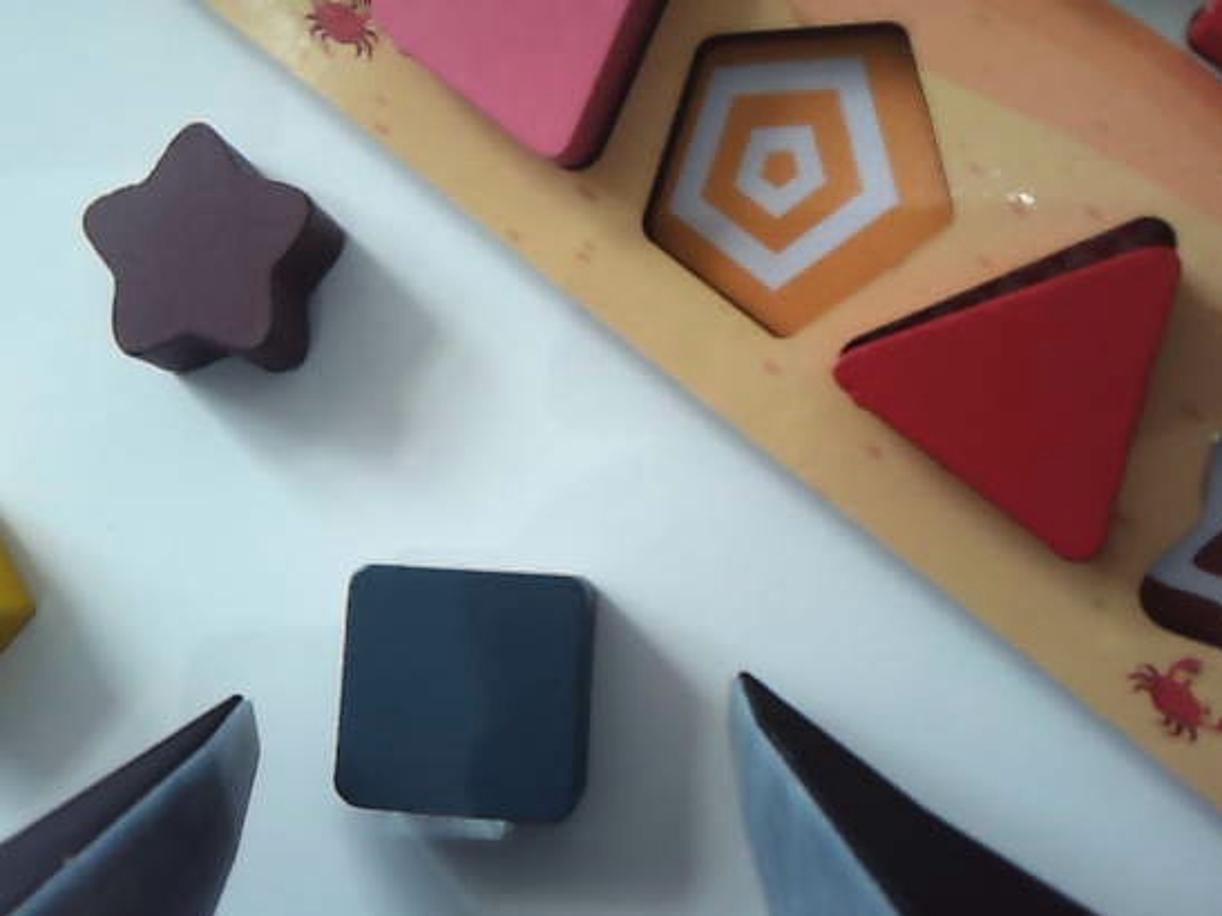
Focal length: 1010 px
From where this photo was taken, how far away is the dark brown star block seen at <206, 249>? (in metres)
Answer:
0.141 m
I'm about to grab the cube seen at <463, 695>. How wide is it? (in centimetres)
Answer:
3.3 cm
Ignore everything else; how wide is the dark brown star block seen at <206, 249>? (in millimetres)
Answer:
35 mm
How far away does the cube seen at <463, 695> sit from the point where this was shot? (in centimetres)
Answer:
13.1 cm
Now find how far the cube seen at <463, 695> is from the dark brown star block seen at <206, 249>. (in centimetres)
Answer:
7.1 cm
